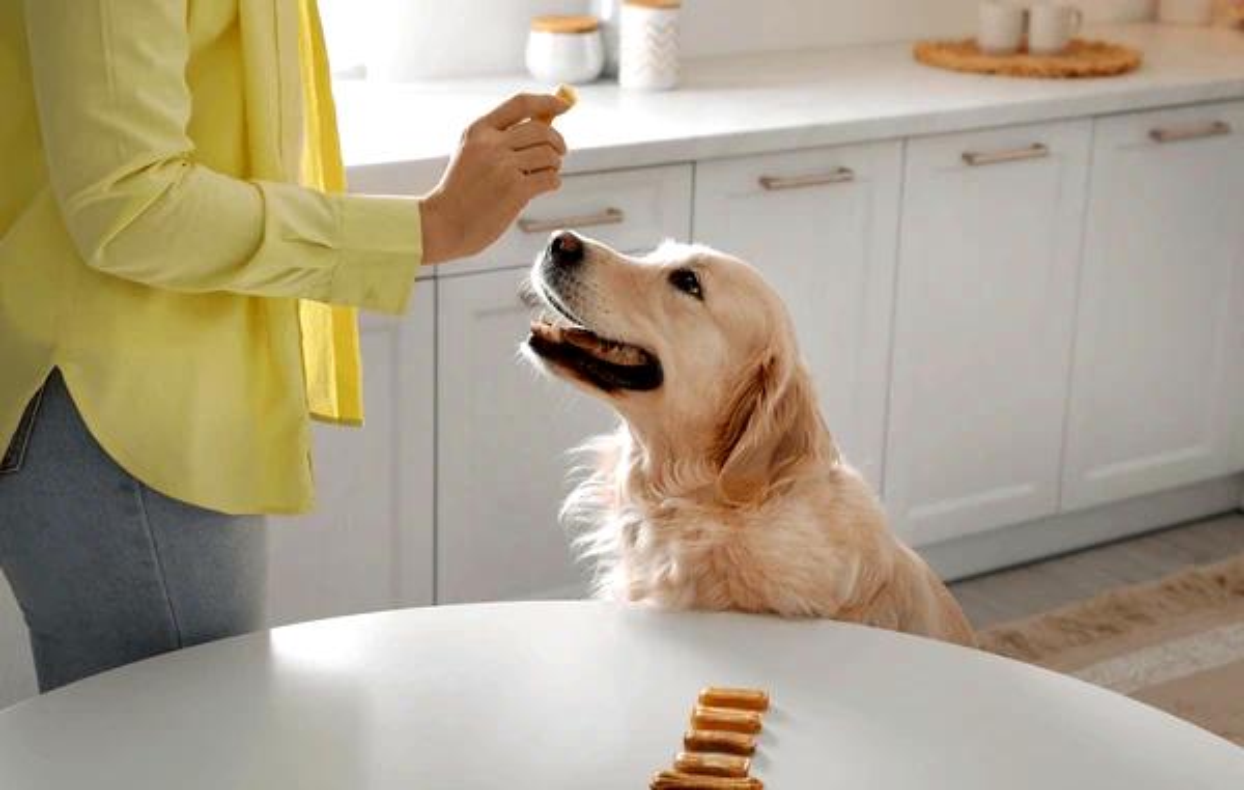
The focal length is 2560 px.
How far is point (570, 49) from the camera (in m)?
4.175
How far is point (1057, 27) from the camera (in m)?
4.462
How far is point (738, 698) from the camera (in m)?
2.163
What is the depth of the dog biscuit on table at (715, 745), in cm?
209.5
